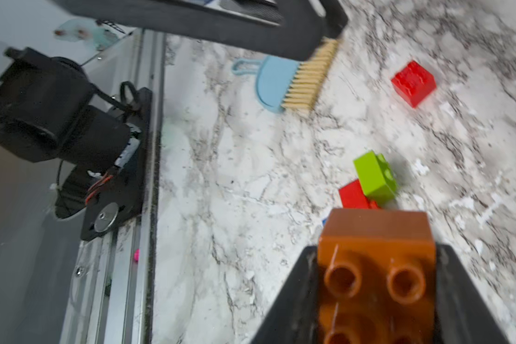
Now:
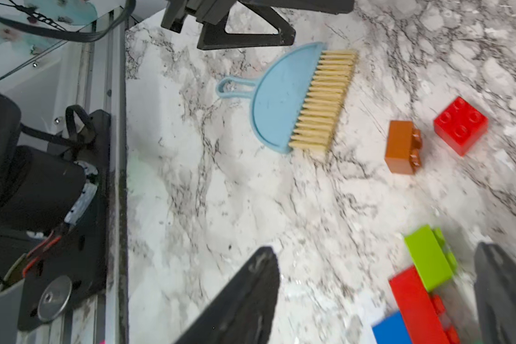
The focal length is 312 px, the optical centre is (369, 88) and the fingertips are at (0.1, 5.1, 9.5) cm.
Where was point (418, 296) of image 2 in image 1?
[358, 199]
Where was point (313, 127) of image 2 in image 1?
[301, 91]
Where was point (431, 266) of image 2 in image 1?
[370, 179]
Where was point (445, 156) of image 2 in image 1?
[401, 109]
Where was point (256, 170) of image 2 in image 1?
[256, 126]
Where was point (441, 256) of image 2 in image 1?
[379, 173]
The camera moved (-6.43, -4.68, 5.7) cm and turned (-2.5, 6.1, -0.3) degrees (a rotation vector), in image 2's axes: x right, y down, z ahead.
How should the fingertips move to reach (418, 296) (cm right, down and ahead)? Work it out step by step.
Same point in image 1: (358, 199)
Lens distortion: small
Corrected for the turn = (358, 199) rotated by (2.5, -6.1, 0.3) degrees = (324, 185)
Shift in y = 185 − 296 = -111 px
Pixels from centre = 185 − 88 = 97 px
Depth = (focal length × move down − pixels from centre × move ahead) / shift = (312 × (-4.68) − 97 × 5.7) / (-111) = (-1460.16 − 552.9) / (-111) = -2013.06 / (-111) = 18.1 cm
Right of the camera ≈ 2.9 cm
Down from the camera ≈ 11.3 cm
Offset = (right, down, depth) − fingertips = (2.9, 11.3, 18.1) − (0.1, 5.1, 9.5) = (2.8, 6.2, 8.6) cm
Between the fingers? no
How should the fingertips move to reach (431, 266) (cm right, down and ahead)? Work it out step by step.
Same point in image 1: (370, 179)
Lens distortion: small
Corrected for the turn = (370, 179) rotated by (2.5, -6.1, 0.3) degrees = (336, 165)
Shift in y = 165 − 266 = -101 px
Pixels from centre = 165 − 88 = 77 px
Depth = (focal length × move down − pixels from centre × move ahead) / shift = (312 × (-4.68) − 77 × 5.7) / (-101) = (-1460.16 − 438.9) / (-101) = -1899.06 / (-101) = 18.8 cm
Right of the camera ≈ 3.7 cm
Down from the camera ≈ 10.0 cm
Offset = (right, down, depth) − fingertips = (3.7, 10.0, 18.8) − (0.1, 5.1, 9.5) = (3.6, 4.9, 9.3) cm
Between the fingers? no
